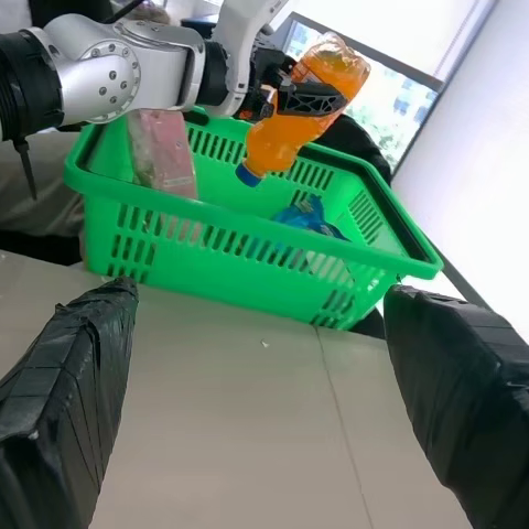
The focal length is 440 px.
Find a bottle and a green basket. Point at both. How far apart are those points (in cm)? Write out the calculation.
Bottle: pixel (276, 138), depth ~ 41.0 cm
Green basket: pixel (216, 247), depth ~ 46.7 cm
Offset across the image ~ 11.5 cm
Depth offset = 46.7 - 41.0 = 5.7 cm
Total distance = sqrt(offset across the image**2 + depth offset**2) = sqrt(11.5**2 + 5.7**2) = 12.8 cm
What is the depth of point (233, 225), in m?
0.43
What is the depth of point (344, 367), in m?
0.50
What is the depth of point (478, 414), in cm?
6.6
